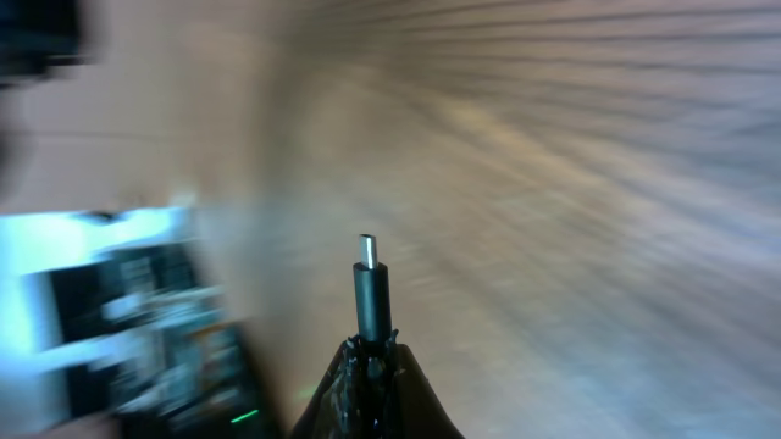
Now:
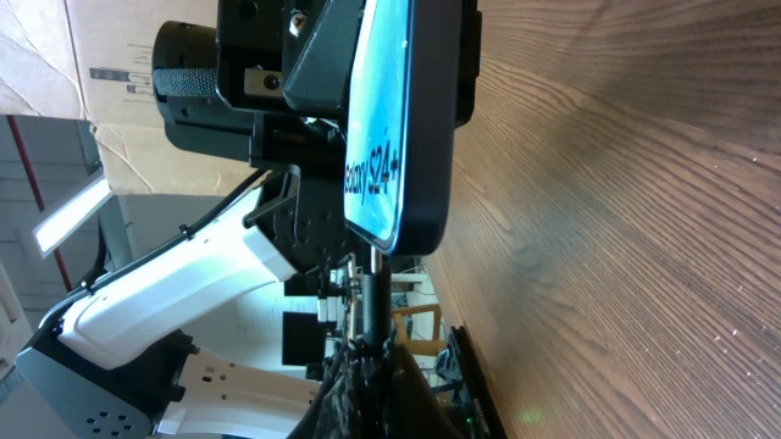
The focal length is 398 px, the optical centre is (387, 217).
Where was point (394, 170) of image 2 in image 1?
moved
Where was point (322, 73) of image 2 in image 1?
moved
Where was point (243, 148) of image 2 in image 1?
out of view
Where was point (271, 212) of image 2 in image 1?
moved
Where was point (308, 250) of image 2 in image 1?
moved
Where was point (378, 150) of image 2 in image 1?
moved
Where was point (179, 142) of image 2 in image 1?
moved
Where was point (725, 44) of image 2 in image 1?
out of view
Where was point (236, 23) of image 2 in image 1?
moved
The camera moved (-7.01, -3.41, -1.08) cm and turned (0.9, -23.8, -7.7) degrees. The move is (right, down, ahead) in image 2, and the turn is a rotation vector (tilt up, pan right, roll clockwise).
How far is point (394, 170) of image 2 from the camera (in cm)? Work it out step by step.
In image 1: it moved, so can't triangulate
Depth by eye ≈ 6.0 cm
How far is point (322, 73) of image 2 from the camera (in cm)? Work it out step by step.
In image 1: it moved, so can't triangulate
Depth by eye ≈ 12.2 cm
